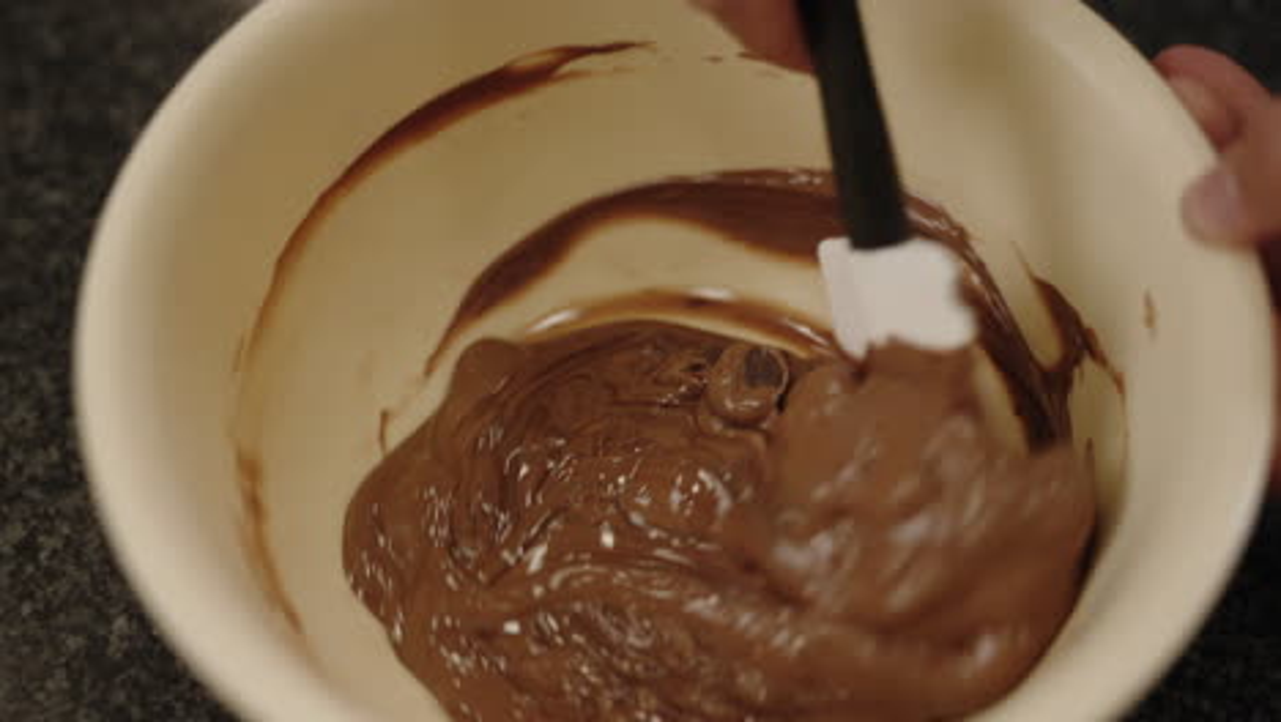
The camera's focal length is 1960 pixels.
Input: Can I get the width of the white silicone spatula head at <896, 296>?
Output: Just about 4.3 cm.
